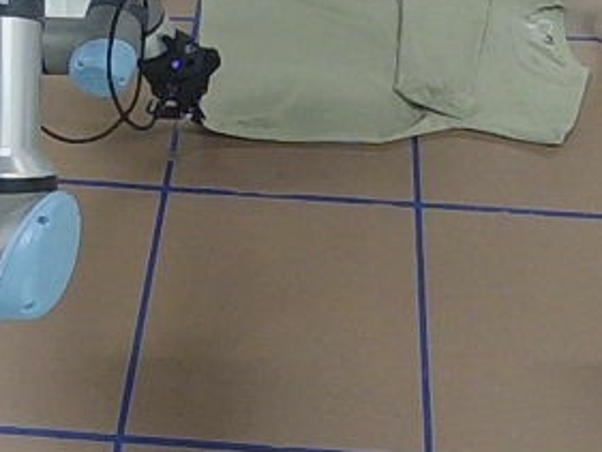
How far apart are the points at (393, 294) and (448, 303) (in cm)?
8.0
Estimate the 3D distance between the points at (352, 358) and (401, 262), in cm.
17.7
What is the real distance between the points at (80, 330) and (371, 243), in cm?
44.5
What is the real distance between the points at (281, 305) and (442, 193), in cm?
32.5
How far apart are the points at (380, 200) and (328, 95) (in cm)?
24.0
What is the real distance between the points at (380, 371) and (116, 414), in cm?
35.7
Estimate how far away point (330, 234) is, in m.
1.206
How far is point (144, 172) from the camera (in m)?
1.271
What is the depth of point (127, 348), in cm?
109.6
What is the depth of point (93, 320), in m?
1.120
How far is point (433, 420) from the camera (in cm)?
103.8
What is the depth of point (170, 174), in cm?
127.6
